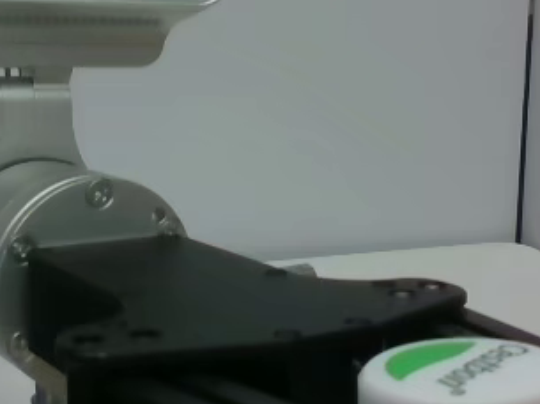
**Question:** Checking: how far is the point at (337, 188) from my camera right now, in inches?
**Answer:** 32.8in

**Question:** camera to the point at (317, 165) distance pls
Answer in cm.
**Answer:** 82.4cm

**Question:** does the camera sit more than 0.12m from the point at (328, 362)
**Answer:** Yep

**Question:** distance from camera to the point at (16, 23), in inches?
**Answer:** 11.0in

